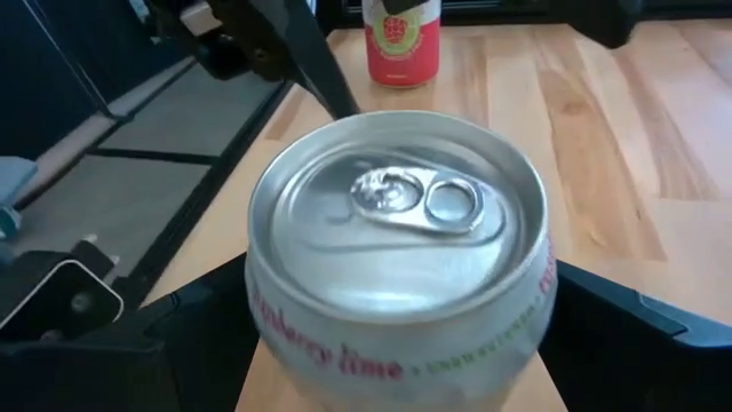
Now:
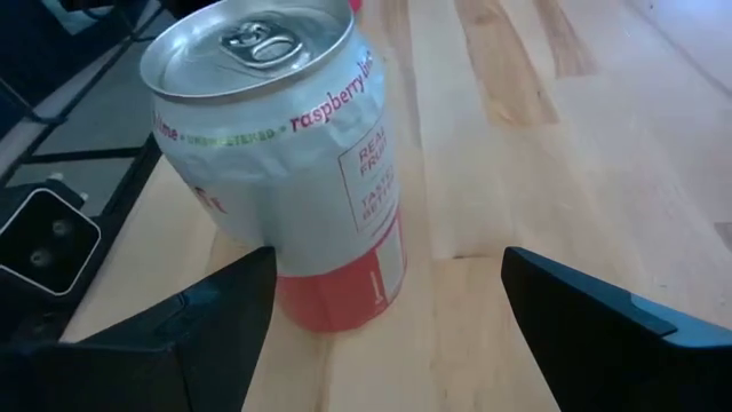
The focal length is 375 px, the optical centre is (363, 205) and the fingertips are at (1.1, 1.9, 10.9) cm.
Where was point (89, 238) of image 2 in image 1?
[110, 311]
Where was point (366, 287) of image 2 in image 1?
out of view
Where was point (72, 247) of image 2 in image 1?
[89, 323]
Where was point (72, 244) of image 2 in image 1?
[91, 320]
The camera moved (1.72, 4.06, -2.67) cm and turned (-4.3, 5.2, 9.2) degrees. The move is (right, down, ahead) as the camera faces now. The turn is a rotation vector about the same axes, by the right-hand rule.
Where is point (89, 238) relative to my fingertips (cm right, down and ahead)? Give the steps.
Match in image 1: (110, 311)
Lens distortion: small
Corrected for the turn = (110, 311) rotated by (4.3, -5.2, -9.2) degrees = (83, 330)
Parallax in y = 330 - 238 = 92 px
Pixels from centre = 330 - 205 = 125 px
Depth = (focal length * move down - pixels from centre * move ahead) / parallax = (375 * 4.06 - 125 * (-2.67)) / 92 = (1522.5 - (-333.75)) / 92 = 1856.25 / 92 = 20.2 cm
Right of the camera: about -15.0 cm
Down from the camera: about 1.8 cm
From the fingertips = (right, down, depth) - fingertips = (-15.0, 1.8, 20.2) - (1.1, 1.9, 10.9) = (-16.1, -0.1, 9.3) cm
Between the fingers? no
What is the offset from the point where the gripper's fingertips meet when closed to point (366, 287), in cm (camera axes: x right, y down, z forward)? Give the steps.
Match in image 1: out of view, so can't triangulate
Depth by eye: about 14.4 cm
Right of the camera = (x - centre x) * depth / focal length = (366 - 363) * 14.4 / 375 = 0.1 cm
Down from the camera = (y - centre y) * depth / focal length = (287 - 205) * 14.4 / 375 = 3.1 cm
From the fingertips = (right, down, depth) - fingertips = (0.1, 3.1, 14.4) - (1.1, 1.9, 10.9) = (-1.0, 1.2, 3.5) cm
Between the fingers? no
